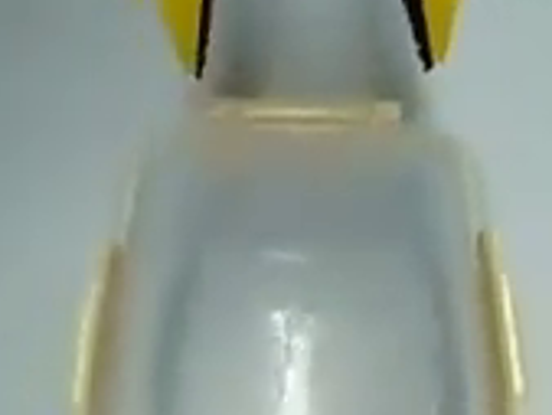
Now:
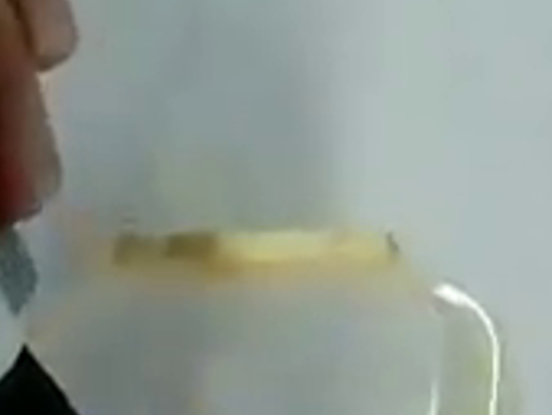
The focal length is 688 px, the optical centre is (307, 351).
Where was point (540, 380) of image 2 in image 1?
[466, 260]
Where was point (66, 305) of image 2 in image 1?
[76, 209]
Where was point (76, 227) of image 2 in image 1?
[83, 154]
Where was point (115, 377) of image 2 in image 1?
[126, 260]
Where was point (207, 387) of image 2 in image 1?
[210, 264]
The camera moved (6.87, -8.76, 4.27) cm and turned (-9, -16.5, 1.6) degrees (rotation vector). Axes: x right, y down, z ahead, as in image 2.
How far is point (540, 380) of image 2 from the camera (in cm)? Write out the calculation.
Same point in image 1: (466, 260)
Lens distortion: too large to triangulate
Estimated depth ≈ 18.9 cm
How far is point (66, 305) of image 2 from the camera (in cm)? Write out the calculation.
Same point in image 1: (76, 209)
Lens distortion: too large to triangulate
Estimated depth ≈ 24.2 cm
